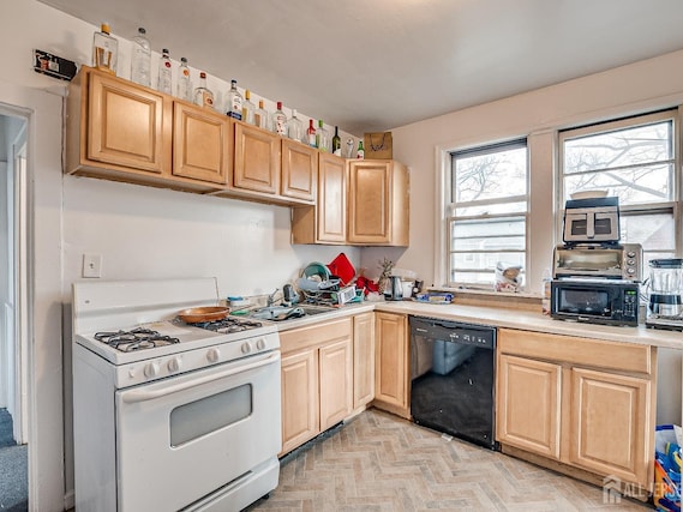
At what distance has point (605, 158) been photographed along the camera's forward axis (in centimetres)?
248

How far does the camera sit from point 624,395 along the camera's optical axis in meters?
1.81

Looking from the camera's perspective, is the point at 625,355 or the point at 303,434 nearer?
the point at 625,355

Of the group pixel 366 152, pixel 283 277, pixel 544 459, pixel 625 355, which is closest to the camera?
pixel 625 355

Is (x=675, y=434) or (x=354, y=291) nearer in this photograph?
(x=675, y=434)

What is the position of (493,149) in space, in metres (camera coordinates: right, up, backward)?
(1.36, 0.95, -3.00)

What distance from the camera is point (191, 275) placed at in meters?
2.27

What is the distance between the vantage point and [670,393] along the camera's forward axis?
2054 millimetres

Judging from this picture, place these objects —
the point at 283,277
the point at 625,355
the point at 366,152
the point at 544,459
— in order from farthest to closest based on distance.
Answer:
the point at 366,152 → the point at 283,277 → the point at 544,459 → the point at 625,355

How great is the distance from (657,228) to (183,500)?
3.19 metres

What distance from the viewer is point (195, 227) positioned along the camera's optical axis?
2.30 meters

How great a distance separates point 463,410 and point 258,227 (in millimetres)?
2047

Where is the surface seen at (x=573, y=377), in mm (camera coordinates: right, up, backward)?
(1355, -709, -1966)

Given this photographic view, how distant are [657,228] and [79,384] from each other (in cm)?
353

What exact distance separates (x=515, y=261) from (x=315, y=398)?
198cm

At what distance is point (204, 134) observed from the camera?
2.01 m

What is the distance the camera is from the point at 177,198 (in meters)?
2.21

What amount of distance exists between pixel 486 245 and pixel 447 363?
118 centimetres

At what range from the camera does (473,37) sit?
200 centimetres

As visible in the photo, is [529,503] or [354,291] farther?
[354,291]

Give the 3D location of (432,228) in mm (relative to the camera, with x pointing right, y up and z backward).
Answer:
(873, 263, -3229)

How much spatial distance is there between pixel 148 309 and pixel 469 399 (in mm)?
2169

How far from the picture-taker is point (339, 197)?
3.01m
